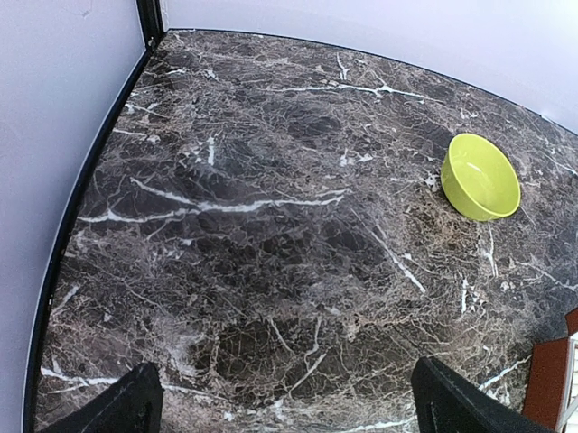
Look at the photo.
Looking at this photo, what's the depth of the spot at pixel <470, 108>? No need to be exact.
Roughly 43 centimetres

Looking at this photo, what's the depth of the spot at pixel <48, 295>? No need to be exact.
Roughly 26 centimetres

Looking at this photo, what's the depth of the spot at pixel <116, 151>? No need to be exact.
Roughly 32 centimetres

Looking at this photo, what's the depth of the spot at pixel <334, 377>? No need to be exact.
Roughly 24 centimetres

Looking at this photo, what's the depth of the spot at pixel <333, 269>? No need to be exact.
Roughly 29 centimetres

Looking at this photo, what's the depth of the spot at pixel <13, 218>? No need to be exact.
Roughly 23 centimetres

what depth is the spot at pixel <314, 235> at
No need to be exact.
Roughly 30 centimetres

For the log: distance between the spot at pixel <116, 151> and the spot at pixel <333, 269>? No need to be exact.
Roughly 27 centimetres

